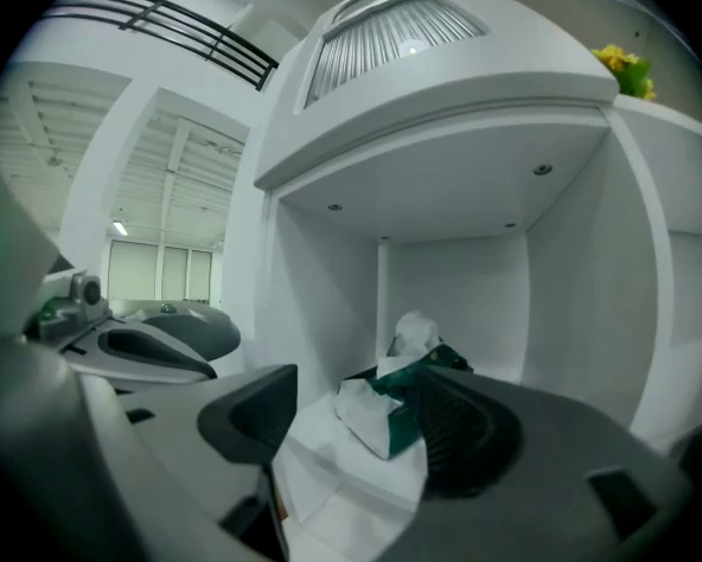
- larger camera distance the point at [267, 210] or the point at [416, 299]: the point at [416, 299]
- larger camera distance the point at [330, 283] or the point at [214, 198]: the point at [214, 198]
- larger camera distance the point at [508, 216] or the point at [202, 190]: the point at [202, 190]
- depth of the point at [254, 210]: 750 mm
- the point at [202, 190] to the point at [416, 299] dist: 3256 mm
